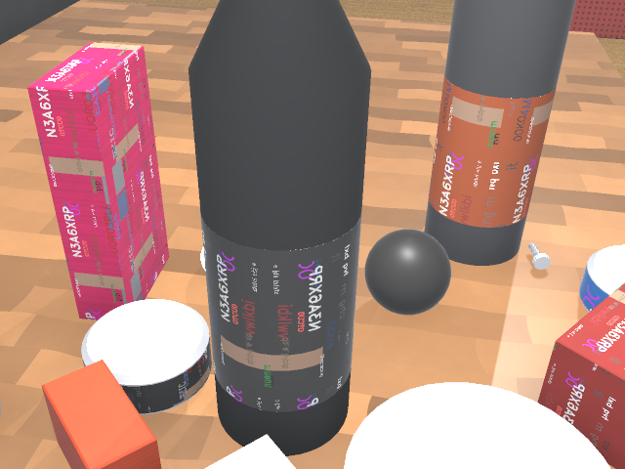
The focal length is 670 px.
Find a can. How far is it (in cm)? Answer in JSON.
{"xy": [152, 352], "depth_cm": 44.0}
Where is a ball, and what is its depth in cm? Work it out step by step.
Pixel: (407, 272)
Opposite edges: (377, 241), (438, 302)
Size in pixels = √((438 - 377)² + (302 - 241)²) = 86 px
Real size ≈ 6.4 cm
Depth = focal length × real size / size in pixels = 670 × 6.4 / 86 = 49.9 cm
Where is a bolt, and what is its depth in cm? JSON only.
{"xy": [539, 258], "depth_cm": 57.7}
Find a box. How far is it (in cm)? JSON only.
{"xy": [103, 174], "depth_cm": 44.3}
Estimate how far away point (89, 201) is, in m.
0.456
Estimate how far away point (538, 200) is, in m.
0.685
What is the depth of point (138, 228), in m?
0.510
